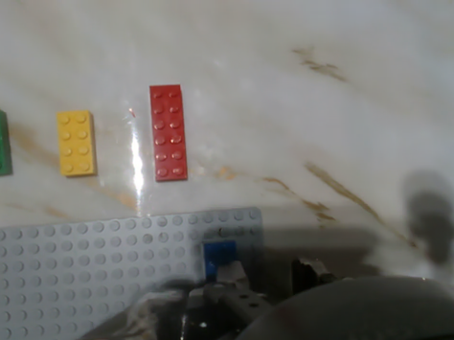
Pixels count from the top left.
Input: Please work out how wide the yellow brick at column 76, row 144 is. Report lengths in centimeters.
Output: 1.7 cm
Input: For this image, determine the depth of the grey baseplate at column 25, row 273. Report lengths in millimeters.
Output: 218 mm
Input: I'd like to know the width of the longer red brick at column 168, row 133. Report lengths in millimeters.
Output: 16 mm
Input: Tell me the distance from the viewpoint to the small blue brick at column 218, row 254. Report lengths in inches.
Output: 8.1 in
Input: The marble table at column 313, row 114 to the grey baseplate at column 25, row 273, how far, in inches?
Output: 6.7 in
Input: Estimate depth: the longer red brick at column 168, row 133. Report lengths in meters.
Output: 0.222 m
